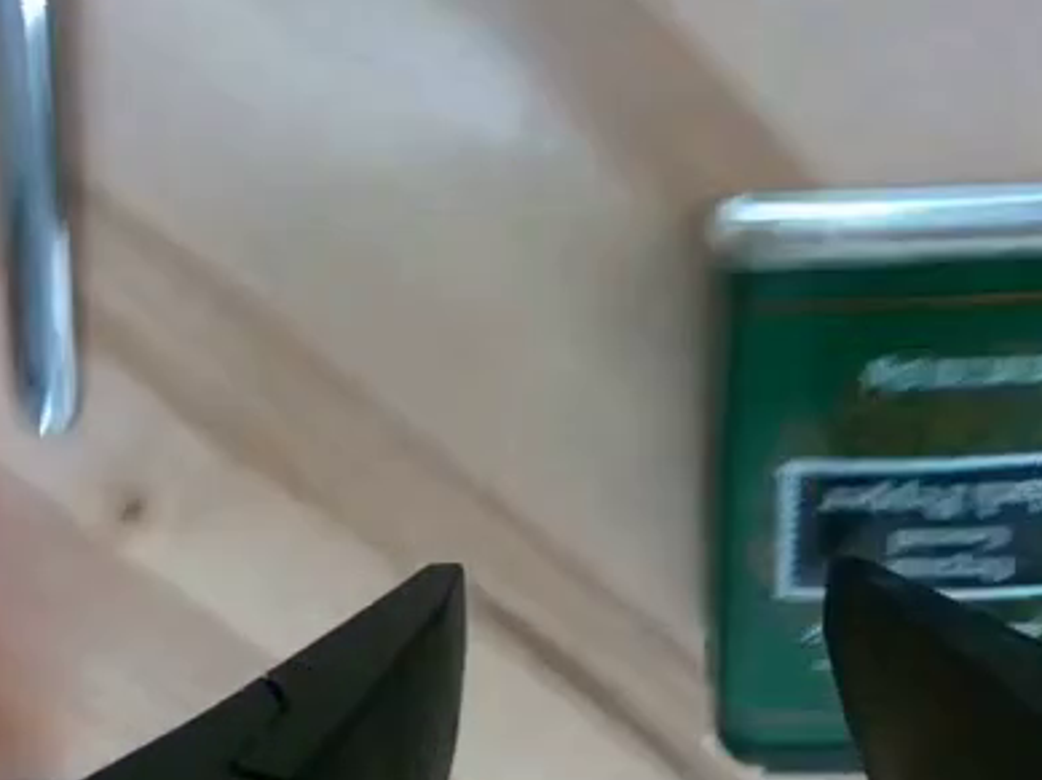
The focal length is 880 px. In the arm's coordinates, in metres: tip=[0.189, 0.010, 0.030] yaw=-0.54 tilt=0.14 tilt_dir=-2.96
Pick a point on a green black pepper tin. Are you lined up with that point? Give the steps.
Green black pepper tin: pixel (971, 317)
Spot straight below the gripper: (670, 464)
Gap right in the image ≈ 0.033 m
Gap up in the image ≈ 0.036 m
Image right, in the arm's axes = (cos(yaw), sin(yaw)) = (cos(-0.54), sin(-0.54)) = (0.858, -0.514)
Image up, in the arm's axes = (-sin(yaw), cos(yaw)) = (0.514, 0.858)
Move = gap right * image right + gap up * image up = 0.033 * (0.858, -0.514) + 0.036 * (0.514, 0.858) = (0.047, 0.014) m
New position = tip + move = (0.189, 0.010) + (0.047, 0.014) = (0.236, 0.024) m
Distance to move = sqrt(0.047^2 + 0.014^2) = 0.049 m
Lined up (within 0.02 m)? 0.049 >= 0.02, so no
